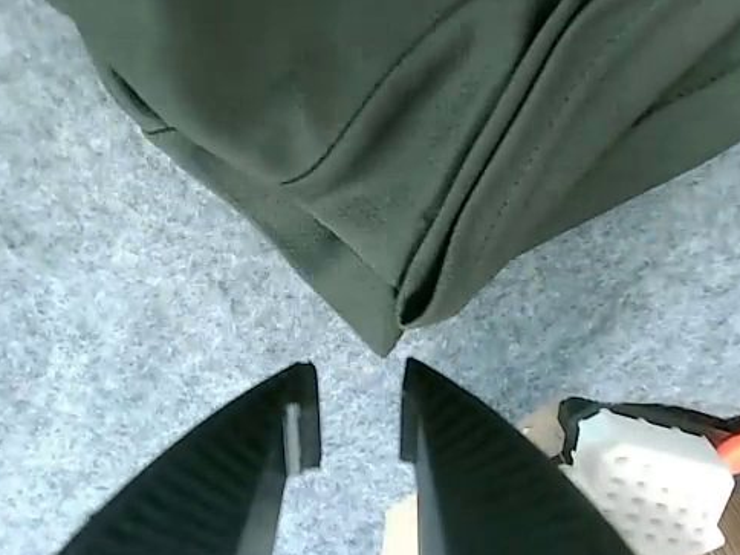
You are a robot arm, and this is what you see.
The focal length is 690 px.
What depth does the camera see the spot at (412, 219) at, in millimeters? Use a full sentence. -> Looking through the camera, the spot at (412, 219) is about 162 millimeters away.
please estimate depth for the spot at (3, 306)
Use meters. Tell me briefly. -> The spot at (3, 306) sits 0.163 meters from the camera.
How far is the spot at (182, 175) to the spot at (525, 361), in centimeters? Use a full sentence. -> The direct distance between the spot at (182, 175) and the spot at (525, 361) works out to 11.3 centimeters.
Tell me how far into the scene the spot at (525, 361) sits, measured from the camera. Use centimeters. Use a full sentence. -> The spot at (525, 361) appears at a camera distance of 20.5 centimeters.
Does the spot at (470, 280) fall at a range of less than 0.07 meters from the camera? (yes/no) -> No
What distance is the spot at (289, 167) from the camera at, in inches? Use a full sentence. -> Seen from the camera, the spot at (289, 167) lies at a depth of 5.9 inches.
